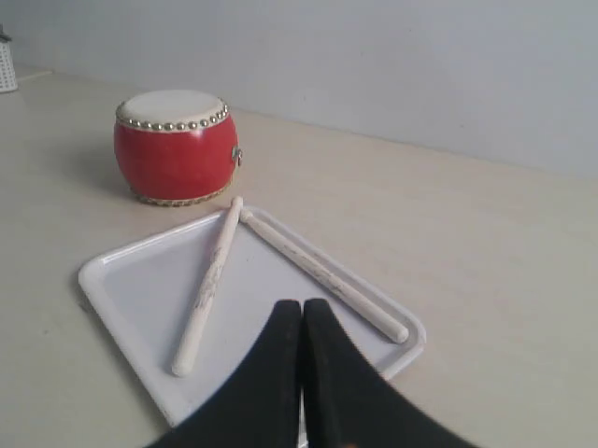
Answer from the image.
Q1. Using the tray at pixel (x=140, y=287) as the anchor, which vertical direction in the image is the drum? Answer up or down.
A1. up

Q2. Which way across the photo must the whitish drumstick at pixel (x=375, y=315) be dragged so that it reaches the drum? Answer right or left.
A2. left

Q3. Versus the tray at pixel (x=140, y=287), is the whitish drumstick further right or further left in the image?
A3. right

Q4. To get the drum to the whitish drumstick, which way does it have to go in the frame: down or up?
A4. down

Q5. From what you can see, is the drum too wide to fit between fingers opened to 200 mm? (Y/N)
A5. N

